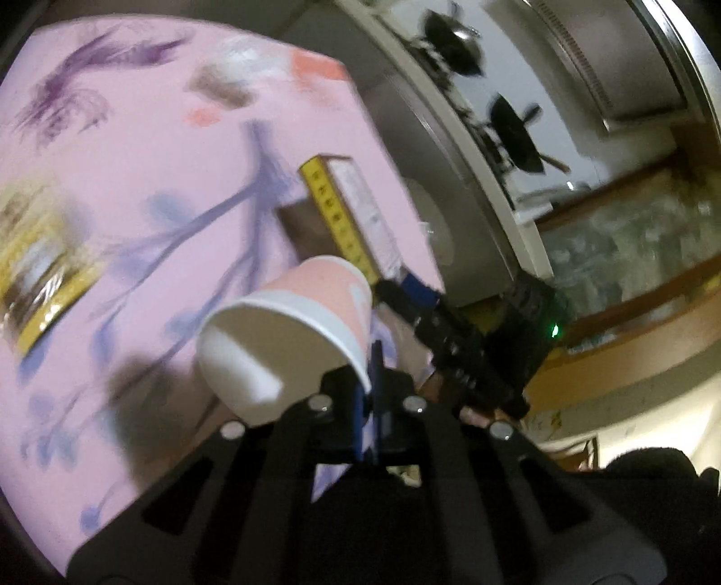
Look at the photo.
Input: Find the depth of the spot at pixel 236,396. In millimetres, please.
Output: 129
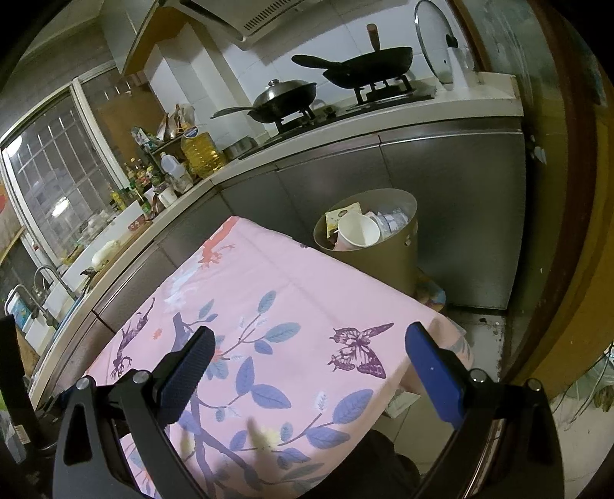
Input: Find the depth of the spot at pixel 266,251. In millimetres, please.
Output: 424
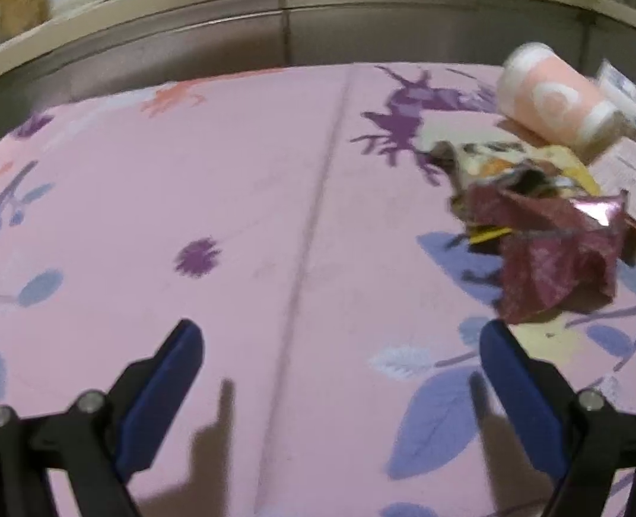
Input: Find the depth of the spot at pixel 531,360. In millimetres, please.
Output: 84
